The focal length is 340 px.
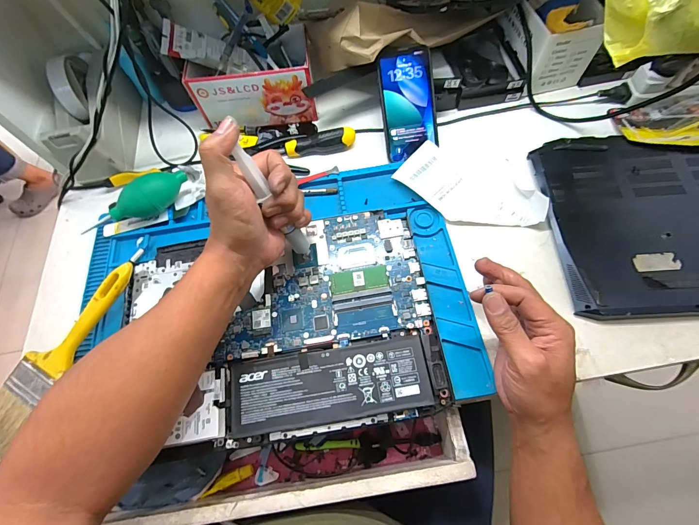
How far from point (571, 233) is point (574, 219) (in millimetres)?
22

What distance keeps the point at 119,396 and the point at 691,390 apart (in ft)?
4.663

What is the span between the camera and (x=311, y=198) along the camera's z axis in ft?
1.574

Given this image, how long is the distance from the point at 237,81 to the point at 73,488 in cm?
47.5

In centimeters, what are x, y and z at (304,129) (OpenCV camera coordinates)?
(-7.2, -21.3, 54.0)

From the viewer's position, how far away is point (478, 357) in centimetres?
37.1

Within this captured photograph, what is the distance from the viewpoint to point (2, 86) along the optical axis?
1.384 ft

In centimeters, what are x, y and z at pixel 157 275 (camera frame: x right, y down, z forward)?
(-24.3, 1.6, 42.7)

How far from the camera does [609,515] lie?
3.019 ft

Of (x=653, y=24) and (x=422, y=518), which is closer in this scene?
(x=653, y=24)

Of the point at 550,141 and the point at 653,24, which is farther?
the point at 550,141

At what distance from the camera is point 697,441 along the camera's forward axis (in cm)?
95.5

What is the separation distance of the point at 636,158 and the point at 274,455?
2.054 feet

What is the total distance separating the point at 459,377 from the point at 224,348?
0.262 metres

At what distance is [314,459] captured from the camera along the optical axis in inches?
16.98

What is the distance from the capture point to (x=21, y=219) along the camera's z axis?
141.3 cm

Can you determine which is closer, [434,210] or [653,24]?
[653,24]

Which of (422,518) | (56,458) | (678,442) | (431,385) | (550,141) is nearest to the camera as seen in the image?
(56,458)

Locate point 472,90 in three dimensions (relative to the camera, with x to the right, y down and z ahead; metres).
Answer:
(0.185, -0.258, 0.506)

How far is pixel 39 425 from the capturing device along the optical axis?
251 millimetres

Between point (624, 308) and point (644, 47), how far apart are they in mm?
253

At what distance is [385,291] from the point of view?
1.288ft

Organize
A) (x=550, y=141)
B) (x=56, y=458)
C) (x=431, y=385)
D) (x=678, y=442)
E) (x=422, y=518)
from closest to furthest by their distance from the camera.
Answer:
(x=56, y=458) → (x=431, y=385) → (x=422, y=518) → (x=550, y=141) → (x=678, y=442)
